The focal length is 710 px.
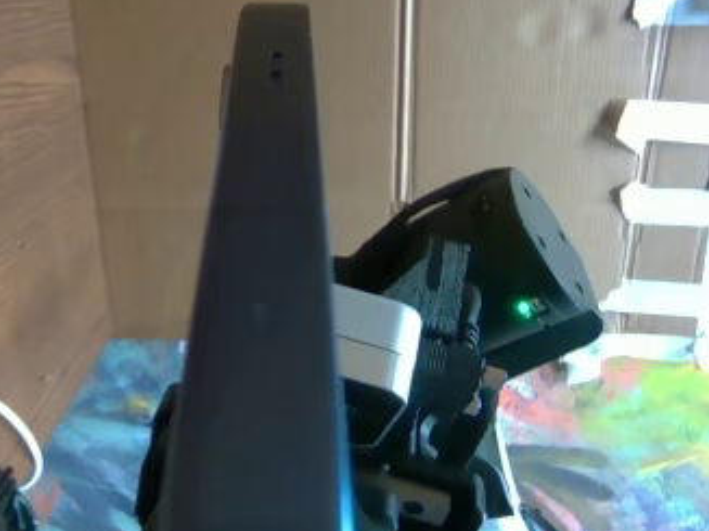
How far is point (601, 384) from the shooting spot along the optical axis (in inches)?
44.78

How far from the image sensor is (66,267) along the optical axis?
33.84 inches

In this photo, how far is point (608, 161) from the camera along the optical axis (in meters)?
0.999

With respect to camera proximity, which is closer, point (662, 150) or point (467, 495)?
point (467, 495)

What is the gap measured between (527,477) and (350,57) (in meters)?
0.720

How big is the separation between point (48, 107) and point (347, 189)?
1.353 feet

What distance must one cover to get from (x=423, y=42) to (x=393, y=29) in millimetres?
42

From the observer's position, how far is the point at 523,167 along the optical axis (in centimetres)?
99.4

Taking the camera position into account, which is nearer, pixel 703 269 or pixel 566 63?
pixel 566 63

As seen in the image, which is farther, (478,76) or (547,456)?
(547,456)

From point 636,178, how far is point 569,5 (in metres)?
0.250

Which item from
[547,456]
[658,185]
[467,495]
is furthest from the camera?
[547,456]

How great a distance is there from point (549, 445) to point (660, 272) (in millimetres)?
315

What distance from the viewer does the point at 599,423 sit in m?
1.163

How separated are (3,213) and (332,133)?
0.449m

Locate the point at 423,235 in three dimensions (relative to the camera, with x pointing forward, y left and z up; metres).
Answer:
(0.271, -0.024, 0.011)

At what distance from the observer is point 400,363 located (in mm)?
174

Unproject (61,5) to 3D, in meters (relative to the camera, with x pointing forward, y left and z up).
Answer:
(0.843, 0.373, 0.334)

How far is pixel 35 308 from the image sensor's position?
76.5 cm

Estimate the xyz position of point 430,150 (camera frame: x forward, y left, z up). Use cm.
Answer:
(97.5, -9.7, 15.5)

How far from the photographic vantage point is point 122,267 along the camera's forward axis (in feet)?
3.359

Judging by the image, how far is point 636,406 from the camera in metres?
1.155

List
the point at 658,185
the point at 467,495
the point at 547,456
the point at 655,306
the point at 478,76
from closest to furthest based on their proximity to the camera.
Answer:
1. the point at 467,495
2. the point at 478,76
3. the point at 658,185
4. the point at 655,306
5. the point at 547,456
